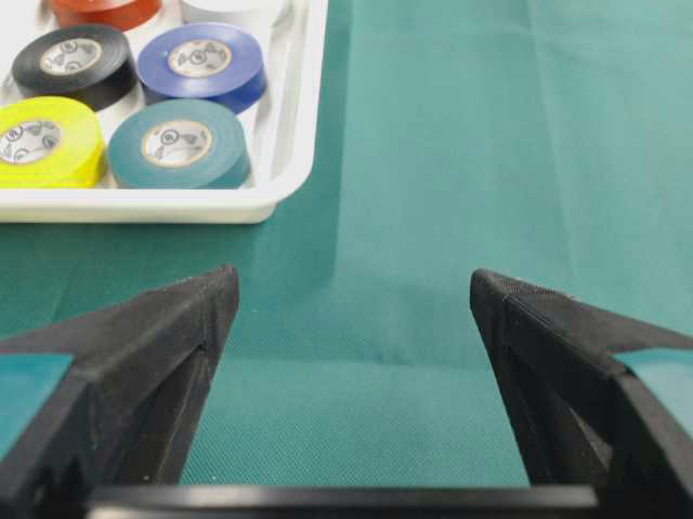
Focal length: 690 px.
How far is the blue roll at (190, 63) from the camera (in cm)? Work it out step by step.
True span ≈ 7.6 cm
Opposite edges: (138, 58), (264, 72)
Span in the image = √((264 - 138)² + (72 - 58)²) = 127 px
Distance from the camera = focal length · true span / span in the image = 690 · 7.6 / 127 = 41.3 cm
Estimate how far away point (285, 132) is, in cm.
38.1
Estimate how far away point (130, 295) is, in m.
0.326
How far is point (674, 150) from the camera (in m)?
0.380
